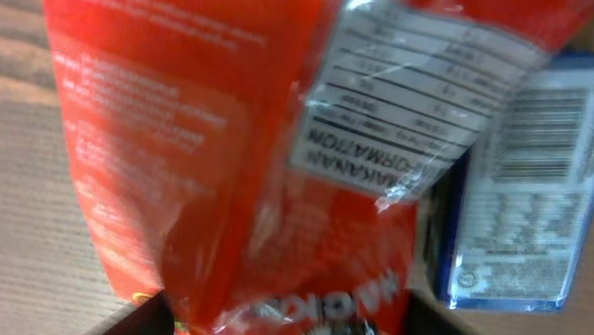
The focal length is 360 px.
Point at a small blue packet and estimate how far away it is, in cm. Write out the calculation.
Position in the image: (516, 196)
Opposite edges: (482, 308), (556, 58)
Span in the image = sqrt((556 - 482)^2 + (308 - 58)^2) = 261 px
Real span: about 7.4 cm
Distance = focal length * real span / span in the image = 360 * 7.4 / 261 = 10.2 cm
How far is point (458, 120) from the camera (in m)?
0.074
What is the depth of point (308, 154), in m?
0.074
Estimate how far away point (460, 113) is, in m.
0.074
